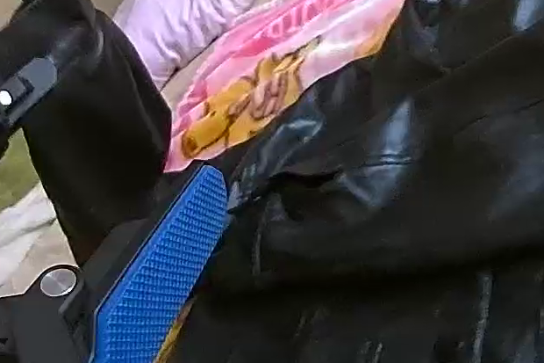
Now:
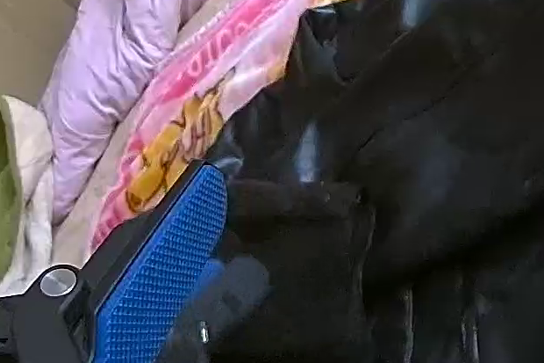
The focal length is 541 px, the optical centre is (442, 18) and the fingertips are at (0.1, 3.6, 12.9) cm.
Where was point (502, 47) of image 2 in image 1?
out of view
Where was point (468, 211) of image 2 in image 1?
out of view
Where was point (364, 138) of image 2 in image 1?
[463, 123]
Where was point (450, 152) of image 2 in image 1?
out of view
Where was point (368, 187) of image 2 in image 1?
[462, 170]
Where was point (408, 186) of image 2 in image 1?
[502, 176]
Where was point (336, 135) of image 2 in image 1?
[432, 116]
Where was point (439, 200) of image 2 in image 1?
[533, 193]
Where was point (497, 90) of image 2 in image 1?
out of view
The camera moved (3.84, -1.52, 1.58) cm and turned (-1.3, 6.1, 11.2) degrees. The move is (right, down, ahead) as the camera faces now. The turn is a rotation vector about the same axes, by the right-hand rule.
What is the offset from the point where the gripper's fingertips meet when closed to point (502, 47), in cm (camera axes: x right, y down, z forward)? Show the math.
In image 1: out of view, so can't triangulate
Depth by eye ≈ 30.9 cm
Right of the camera = (x - centre x) × depth / focal length = (502 - 442) × 30.9 / 541 = 3.4 cm
Down from the camera = (y - centre y) × depth / focal length = (47 - 18) × 30.9 / 541 = 1.7 cm
From the fingertips = (right, down, depth) - fingertips = (3.4, 1.7, 30.9) - (0.1, 3.6, 12.9) = (3.3, -1.9, 18.0) cm
Between the fingers? no
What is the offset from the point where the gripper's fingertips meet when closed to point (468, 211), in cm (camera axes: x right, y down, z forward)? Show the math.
In image 1: out of view, so can't triangulate
Depth by eye ≈ 25.3 cm
Right of the camera ≈ 1.3 cm
Down from the camera ≈ 9.4 cm
From the fingertips = (right, down, depth) - fingertips = (1.3, 9.4, 25.3) - (0.1, 3.6, 12.9) = (1.2, 5.8, 12.4) cm
Between the fingers? no
